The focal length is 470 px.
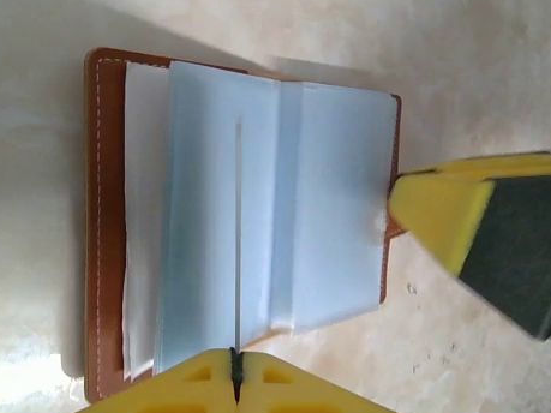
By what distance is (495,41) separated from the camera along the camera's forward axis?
300mm

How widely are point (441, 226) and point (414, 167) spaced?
0.091 m

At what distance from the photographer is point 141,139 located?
132 mm

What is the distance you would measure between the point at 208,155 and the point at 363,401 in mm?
92

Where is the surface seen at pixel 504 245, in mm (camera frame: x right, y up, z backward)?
(75, -13, -161)

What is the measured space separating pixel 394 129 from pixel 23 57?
155mm

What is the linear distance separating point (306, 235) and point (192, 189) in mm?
57

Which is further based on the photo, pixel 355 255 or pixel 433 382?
pixel 433 382

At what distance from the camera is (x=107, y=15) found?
0.132 m

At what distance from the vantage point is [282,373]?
0.267 feet

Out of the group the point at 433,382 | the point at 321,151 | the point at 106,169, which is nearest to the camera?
the point at 106,169

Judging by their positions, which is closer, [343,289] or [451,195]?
[451,195]

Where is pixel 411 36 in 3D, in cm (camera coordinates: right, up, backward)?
(6.6, 8.4, -23.7)

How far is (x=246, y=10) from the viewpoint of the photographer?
166 mm

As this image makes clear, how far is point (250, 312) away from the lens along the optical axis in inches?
6.82

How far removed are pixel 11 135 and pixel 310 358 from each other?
15.9 centimetres

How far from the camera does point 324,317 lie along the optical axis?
0.202 meters

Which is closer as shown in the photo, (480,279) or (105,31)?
(105,31)

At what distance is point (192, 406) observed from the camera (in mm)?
70

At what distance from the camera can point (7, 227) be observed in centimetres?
12.1

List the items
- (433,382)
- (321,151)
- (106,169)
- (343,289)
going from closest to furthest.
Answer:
(106,169) < (321,151) < (343,289) < (433,382)

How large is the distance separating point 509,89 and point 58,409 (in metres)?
0.320

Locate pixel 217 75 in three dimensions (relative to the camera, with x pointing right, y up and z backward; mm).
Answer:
(-18, 40, -143)
